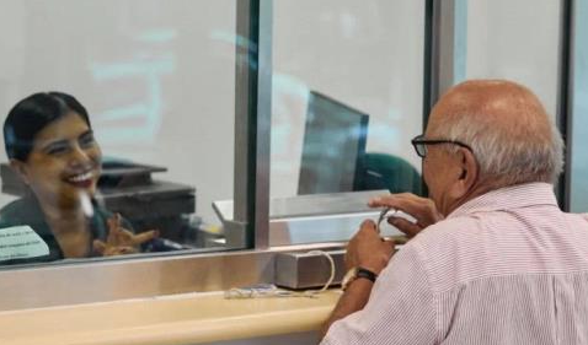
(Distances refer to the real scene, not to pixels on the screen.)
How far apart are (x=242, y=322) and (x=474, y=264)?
1.58 feet

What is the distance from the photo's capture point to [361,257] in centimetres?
251

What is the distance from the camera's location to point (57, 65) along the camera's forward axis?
189 inches

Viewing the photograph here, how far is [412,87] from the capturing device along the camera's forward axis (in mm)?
3914

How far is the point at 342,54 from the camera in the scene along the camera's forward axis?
16.4ft

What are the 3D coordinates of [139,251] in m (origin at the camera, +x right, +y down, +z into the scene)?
(-0.36, 0.19, 3.00)

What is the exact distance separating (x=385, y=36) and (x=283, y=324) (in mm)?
2388

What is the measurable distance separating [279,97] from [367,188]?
1.02m

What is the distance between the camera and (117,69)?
4.92m

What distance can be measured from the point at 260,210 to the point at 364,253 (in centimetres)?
38

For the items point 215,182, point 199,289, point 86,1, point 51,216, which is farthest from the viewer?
point 86,1

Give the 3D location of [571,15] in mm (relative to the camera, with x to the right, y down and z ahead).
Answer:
(724, -411, 3345)

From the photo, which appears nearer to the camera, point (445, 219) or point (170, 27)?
point (445, 219)

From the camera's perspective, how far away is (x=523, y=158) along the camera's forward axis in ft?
7.60

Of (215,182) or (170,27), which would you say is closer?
(215,182)

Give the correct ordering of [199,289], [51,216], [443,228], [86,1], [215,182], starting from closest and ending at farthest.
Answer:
[443,228] → [199,289] → [51,216] → [215,182] → [86,1]

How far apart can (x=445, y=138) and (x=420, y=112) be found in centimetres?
104

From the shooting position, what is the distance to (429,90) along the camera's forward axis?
319 centimetres

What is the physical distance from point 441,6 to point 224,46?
6.43 feet

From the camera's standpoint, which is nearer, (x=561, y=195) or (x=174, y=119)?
(x=561, y=195)

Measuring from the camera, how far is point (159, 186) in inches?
152

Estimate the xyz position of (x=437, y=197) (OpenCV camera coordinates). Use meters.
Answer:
(0.27, 0.05, 2.45)

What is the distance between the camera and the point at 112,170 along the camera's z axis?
401 centimetres
